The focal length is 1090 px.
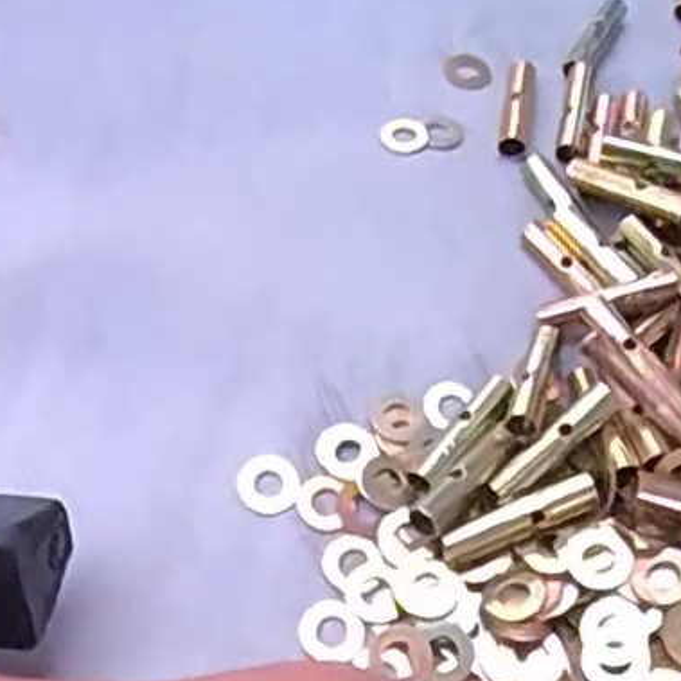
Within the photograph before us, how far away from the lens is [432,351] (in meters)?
0.328

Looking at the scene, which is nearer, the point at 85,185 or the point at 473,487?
the point at 473,487

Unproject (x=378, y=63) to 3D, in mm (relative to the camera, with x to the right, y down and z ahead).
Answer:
(14, -99, 390)

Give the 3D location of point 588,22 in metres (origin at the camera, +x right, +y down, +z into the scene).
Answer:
(0.094, -0.121, 0.412)

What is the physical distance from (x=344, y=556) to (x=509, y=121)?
16.7 cm

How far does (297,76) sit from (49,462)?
0.533 feet

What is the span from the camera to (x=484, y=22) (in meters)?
0.416

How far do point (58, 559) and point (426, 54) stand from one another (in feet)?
0.757

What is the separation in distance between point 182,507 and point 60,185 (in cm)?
11.5

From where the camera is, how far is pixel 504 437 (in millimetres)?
302

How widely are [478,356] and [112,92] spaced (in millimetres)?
152

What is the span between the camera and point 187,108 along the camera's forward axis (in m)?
0.362

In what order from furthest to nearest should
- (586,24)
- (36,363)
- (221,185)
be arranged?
(586,24) → (221,185) → (36,363)

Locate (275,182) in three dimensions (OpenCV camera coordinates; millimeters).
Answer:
(-21, -52, 355)

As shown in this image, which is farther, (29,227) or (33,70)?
(33,70)

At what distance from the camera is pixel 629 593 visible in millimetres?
275

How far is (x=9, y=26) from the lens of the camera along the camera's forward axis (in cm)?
37.8

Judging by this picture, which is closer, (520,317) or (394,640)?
(394,640)

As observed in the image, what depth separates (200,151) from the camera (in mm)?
354

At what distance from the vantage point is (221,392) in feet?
1.027

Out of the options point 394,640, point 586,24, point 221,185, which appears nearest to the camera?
point 394,640

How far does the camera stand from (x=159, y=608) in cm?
28.1

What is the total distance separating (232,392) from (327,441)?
31 mm
